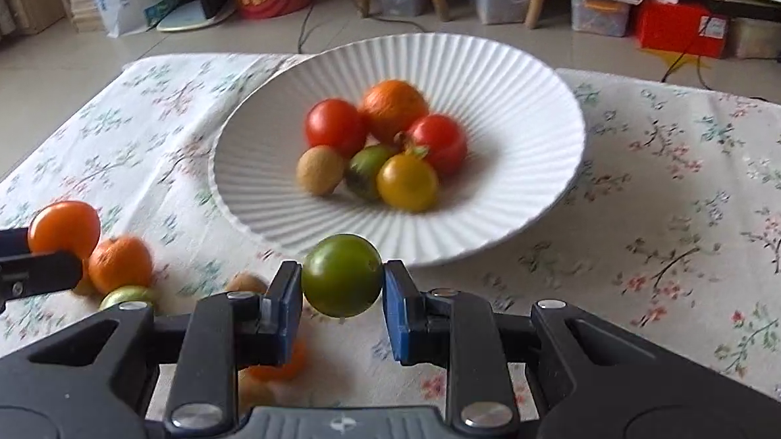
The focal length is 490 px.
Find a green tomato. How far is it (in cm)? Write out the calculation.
Position in the image: (344, 283)
Edge pixels: (342, 233), (342, 318)
Apparent span = 318 − 233 = 85 px
Real span ≈ 2.5 cm
Distance = focal length × real span ÷ apparent span = 490 × 2.5 ÷ 85 = 14.4 cm
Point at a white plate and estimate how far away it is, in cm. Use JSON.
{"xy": [510, 81], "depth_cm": 29.6}
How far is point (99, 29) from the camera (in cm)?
165.5
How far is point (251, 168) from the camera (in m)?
0.281
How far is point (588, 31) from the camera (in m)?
1.070
